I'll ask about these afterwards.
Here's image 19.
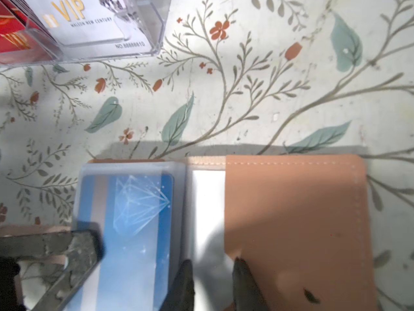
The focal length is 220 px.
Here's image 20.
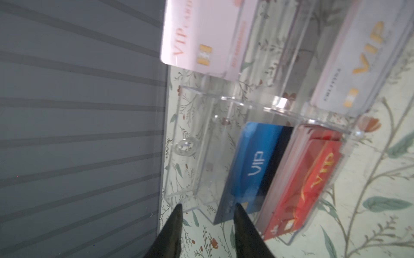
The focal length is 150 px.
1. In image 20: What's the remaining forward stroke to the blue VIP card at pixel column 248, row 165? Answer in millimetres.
24
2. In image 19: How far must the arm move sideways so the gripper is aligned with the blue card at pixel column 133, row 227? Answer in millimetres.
37 to the left
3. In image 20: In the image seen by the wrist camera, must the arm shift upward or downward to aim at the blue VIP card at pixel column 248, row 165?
up
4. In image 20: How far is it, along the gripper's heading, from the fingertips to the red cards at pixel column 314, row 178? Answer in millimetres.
17
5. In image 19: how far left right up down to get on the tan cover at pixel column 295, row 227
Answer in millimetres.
35 to the right / 19 up
